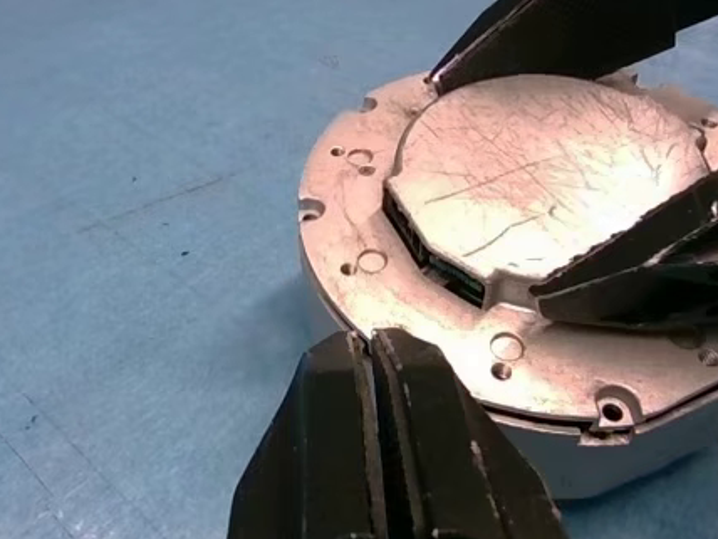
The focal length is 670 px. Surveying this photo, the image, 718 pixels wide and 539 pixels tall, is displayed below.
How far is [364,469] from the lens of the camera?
0.221ft

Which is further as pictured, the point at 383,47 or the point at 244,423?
the point at 383,47

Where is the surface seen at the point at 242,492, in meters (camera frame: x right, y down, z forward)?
(-0.012, 0.024, 0.069)

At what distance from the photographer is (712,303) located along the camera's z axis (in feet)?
0.356

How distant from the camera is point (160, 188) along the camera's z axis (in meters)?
0.192

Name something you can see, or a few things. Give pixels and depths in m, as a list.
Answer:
- motor housing [638,435]: 0.105 m

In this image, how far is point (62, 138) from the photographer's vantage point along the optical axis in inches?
8.22

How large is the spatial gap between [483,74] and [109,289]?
10.1 centimetres

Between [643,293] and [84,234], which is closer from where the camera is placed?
[643,293]

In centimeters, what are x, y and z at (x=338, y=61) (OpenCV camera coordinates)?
(-0.8, -8.3, 26.5)

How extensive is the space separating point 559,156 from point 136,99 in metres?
0.159

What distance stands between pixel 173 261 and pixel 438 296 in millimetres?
83

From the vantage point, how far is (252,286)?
16.5 centimetres

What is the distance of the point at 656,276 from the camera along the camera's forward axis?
104mm

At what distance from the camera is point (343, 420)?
0.243 ft

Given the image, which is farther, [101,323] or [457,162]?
[101,323]

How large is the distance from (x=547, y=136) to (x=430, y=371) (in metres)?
0.069

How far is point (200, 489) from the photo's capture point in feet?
0.408
